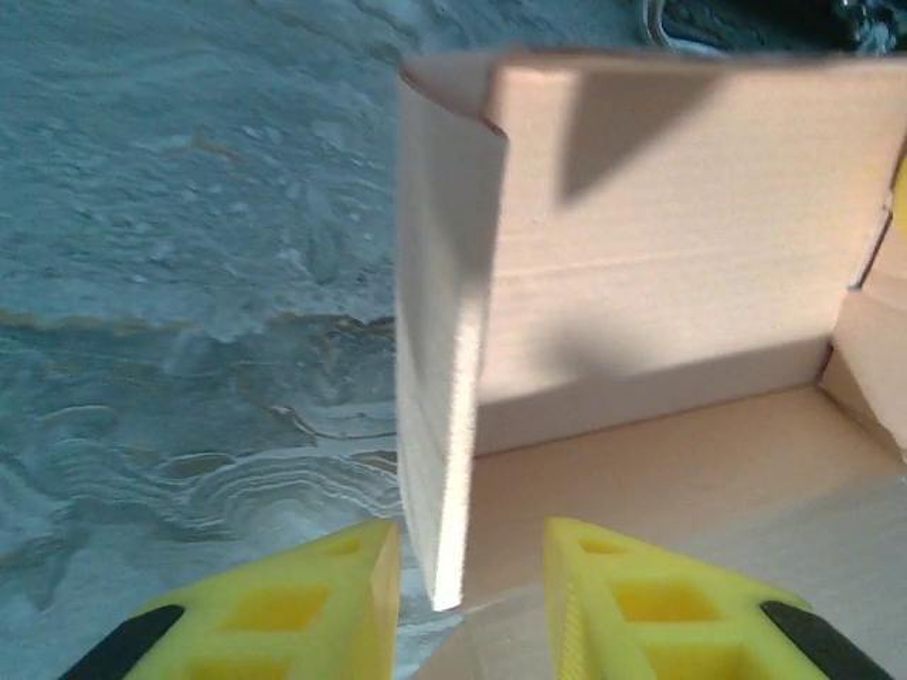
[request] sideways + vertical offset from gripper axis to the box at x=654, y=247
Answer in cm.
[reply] right: 4.7cm; up: 3.3cm
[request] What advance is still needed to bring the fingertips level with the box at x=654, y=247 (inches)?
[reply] 2.7in
